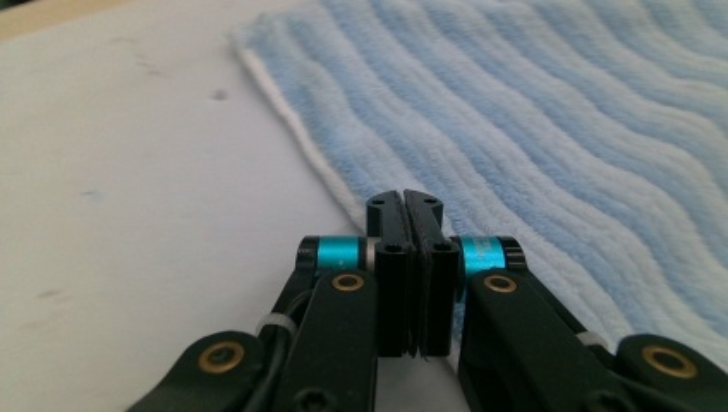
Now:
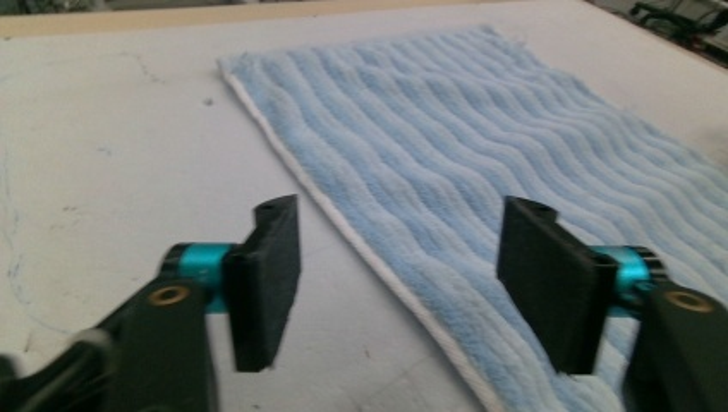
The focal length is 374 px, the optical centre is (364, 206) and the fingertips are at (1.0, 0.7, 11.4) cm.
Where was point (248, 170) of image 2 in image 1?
[275, 202]
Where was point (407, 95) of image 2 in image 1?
[506, 36]
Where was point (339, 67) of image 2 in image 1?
[397, 9]
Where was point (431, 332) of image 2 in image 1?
out of view
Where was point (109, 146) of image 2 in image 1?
[97, 187]
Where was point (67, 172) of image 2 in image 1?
[48, 235]
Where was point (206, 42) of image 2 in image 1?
[217, 1]
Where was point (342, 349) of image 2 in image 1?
out of view
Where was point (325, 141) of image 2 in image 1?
[385, 143]
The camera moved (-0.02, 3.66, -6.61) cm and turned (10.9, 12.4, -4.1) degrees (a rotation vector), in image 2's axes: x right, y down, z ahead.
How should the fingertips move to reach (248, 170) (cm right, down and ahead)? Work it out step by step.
Match in image 1: (275, 202)
Lens distortion: small
Corrected for the turn = (275, 202) rotated by (-10.9, -12.4, 4.1) degrees = (179, 267)
Disparity in y = 267 − 170 = 97 px
Pixels from centre = 267 − 206 = 61 px
Depth = (focal length × move down − pixels from centre × move ahead) ÷ disparity = (374 × 3.66 − 61 × (-6.61)) ÷ 97 = (1368.84 − (-403.21)) ÷ 97 = 1772.05 ÷ 97 = 18.3 cm
Right of the camera = (x − centre x) × depth ÷ focal length = (248 − 364) × 18.3 ÷ 374 = -5.7 cm
Down from the camera = (y − centre y) × depth ÷ focal length = (170 − 206) × 18.3 ÷ 374 = -1.8 cm
From the fingertips = (right, down, depth) − fingertips = (-5.7, -1.8, 18.3) − (1.0, 0.7, 11.4) = (-6.7, -2.5, 6.9) cm
Would closing now pinch that exact spot? no
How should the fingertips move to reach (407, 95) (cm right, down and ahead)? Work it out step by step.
Match in image 1: (506, 36)
Lens distortion: small
Corrected for the turn = (506, 36) rotated by (-10.9, -12.4, 4.1) degrees = (421, 129)
Disparity in y = 129 − 95 = 34 px
Pixels from centre = 129 − 206 = -77 px
Depth = (focal length × move down − pixels from centre × move ahead) ÷ disparity = (374 × 3.66 − (-77) × (-6.61)) ÷ 34 = (1368.84 − 508.97) ÷ 34 = 859.87 ÷ 34 = 25.3 cm
Right of the camera = (x − centre x) × depth ÷ focal length = (407 − 364) × 25.3 ÷ 374 = 2.9 cm
Down from the camera = (y − centre y) × depth ÷ focal length = (95 − 206) × 25.3 ÷ 374 = -7.5 cm
From the fingertips = (right, down, depth) − fingertips = (2.9, -7.5, 25.3) − (1.0, 0.7, 11.4) = (1.9, -8.2, 13.9) cm
Would closing now pinch that exact spot? no
